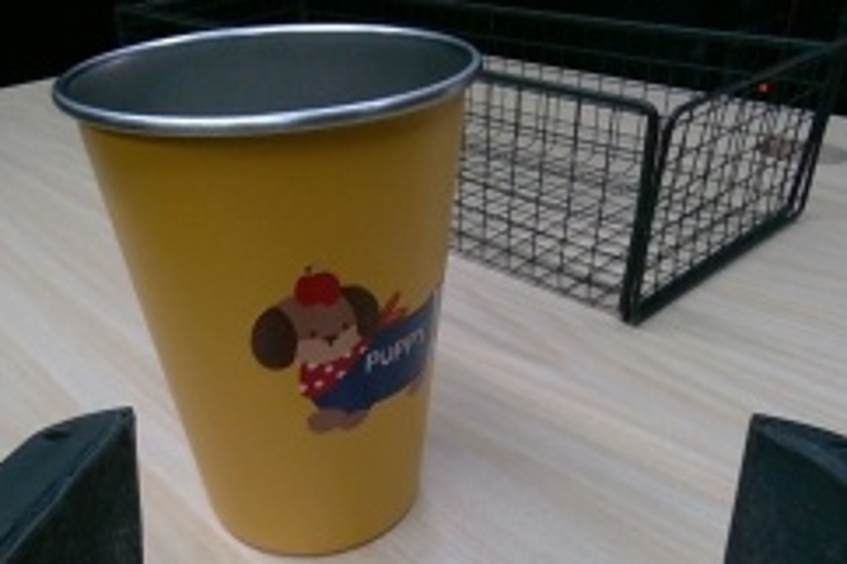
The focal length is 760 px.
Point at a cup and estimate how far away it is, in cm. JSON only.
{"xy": [274, 134], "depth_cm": 12.4}
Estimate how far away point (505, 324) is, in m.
0.29
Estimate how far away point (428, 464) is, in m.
0.22
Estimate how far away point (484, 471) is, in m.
0.22
